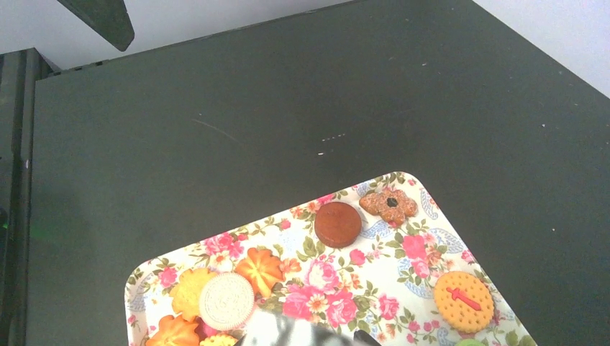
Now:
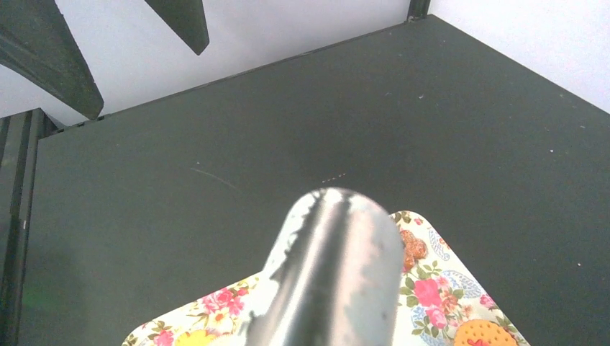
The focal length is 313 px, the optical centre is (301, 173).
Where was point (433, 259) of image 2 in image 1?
[422, 218]
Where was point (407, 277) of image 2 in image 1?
[397, 232]
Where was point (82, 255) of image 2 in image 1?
[86, 196]
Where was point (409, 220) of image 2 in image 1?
[403, 180]
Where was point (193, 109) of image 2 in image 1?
[195, 60]
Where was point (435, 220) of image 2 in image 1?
[427, 182]
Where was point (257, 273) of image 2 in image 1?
[258, 221]
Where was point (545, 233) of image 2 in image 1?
[527, 201]
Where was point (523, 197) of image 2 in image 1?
[511, 167]
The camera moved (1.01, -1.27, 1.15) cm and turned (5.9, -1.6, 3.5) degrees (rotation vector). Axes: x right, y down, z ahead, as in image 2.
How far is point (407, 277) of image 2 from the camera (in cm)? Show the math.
Same point in image 1: (397, 232)
Lens distortion: small
With the camera's turn undone = (397, 232) rotated by (-5.9, 1.6, -3.5) degrees = (414, 260)
Shift in y = 260 - 277 = -17 px
Pixels from centre = 260 - 173 = 87 px
Depth = (focal length * move down - pixels from centre * move ahead) / shift = (313 * (-1.27) - 87 * 1.15) / (-17) = (-397.51 - 100.05) / (-17) = -497.56 / (-17) = 29.3 cm
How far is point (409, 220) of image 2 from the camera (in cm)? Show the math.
Same point in image 1: (403, 180)
Lens distortion: small
With the camera's turn undone = (403, 180) rotated by (-5.9, 1.6, -3.5) degrees = (415, 206)
Shift in y = 206 - 220 = -14 px
Pixels from centre = 206 - 173 = 33 px
Depth = (focal length * move down - pixels from centre * move ahead) / shift = (313 * (-1.27) - 33 * 1.15) / (-14) = (-397.51 - 37.95) / (-14) = -435.46 / (-14) = 31.1 cm
